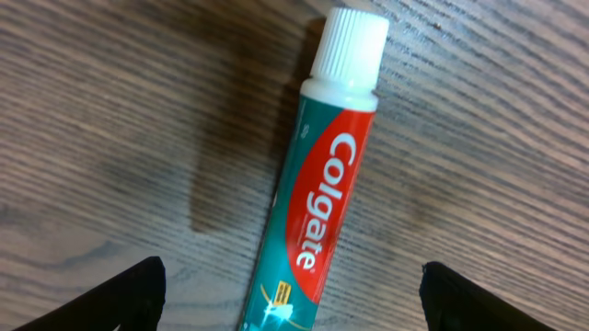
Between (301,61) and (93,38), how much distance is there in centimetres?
6.4

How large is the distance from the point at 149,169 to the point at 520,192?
131 mm

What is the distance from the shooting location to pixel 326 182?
0.083 m

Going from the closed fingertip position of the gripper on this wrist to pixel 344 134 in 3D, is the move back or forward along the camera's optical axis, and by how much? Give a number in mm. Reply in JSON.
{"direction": "back", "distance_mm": 18}

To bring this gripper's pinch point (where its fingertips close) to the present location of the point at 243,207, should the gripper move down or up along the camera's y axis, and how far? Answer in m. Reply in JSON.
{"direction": "up", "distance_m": 0.019}

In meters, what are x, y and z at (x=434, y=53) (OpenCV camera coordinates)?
(0.042, -0.034, 0.090)

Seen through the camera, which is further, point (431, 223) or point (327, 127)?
point (431, 223)

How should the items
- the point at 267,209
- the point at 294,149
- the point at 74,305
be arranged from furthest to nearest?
the point at 267,209 > the point at 294,149 > the point at 74,305

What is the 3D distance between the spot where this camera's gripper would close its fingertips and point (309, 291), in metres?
0.012

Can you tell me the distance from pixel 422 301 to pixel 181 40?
0.110 meters

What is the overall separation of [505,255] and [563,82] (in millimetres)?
64

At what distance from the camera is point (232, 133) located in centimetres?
9.9

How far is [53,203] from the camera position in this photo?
0.109 m

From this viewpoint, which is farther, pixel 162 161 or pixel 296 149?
pixel 162 161

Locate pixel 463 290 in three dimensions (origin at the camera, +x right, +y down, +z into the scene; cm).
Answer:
(4.1, 3.1, 7.3)

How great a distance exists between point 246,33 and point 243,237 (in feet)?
0.232

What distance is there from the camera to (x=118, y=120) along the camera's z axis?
0.098 meters

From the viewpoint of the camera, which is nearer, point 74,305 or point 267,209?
point 74,305

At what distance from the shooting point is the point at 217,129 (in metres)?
0.099

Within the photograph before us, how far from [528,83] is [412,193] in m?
0.049

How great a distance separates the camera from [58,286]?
12.1 centimetres

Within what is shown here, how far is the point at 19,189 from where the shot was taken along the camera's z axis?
107 mm

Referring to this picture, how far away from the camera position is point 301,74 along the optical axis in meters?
0.093

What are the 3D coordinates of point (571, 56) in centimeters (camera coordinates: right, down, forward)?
(8.3, -3.3, 9.0)

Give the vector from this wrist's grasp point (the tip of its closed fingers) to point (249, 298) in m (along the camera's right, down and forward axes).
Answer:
(-0.016, 0.014, 0.013)

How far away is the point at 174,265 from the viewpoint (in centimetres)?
11.7

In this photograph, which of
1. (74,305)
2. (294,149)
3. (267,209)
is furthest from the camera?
(267,209)
